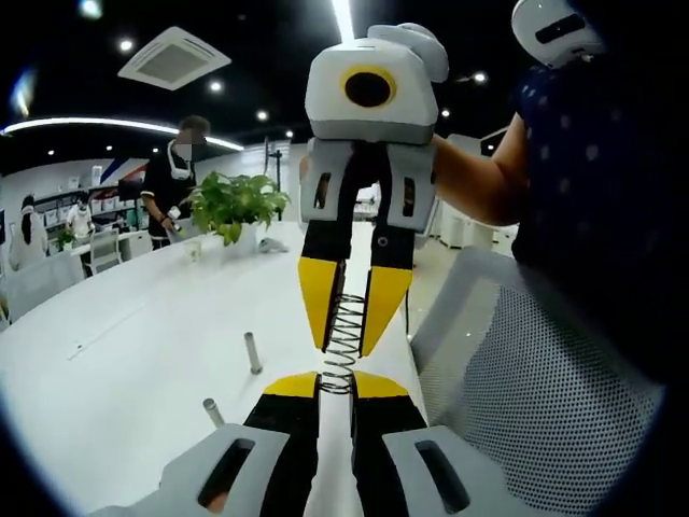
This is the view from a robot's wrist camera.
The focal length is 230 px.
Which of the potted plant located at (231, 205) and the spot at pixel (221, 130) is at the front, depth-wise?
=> potted plant located at (231, 205)
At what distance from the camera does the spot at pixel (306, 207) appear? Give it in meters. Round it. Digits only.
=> 0.13
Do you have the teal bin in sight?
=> No
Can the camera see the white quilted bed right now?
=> No
